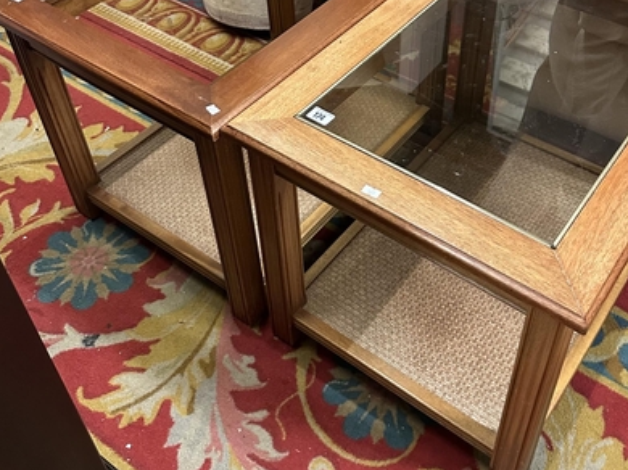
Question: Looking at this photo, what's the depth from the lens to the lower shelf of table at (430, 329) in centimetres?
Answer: 170 cm

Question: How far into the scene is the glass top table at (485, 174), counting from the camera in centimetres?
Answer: 147 cm

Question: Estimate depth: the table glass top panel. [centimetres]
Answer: 161 cm

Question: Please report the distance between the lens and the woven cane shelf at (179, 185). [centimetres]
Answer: 192 cm

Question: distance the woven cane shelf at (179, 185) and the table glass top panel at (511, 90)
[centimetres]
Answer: 61 cm

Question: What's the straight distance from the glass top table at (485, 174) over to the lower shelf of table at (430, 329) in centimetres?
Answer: 33 cm

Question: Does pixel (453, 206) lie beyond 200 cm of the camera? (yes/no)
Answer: no

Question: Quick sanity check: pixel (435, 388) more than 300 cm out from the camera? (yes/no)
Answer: no

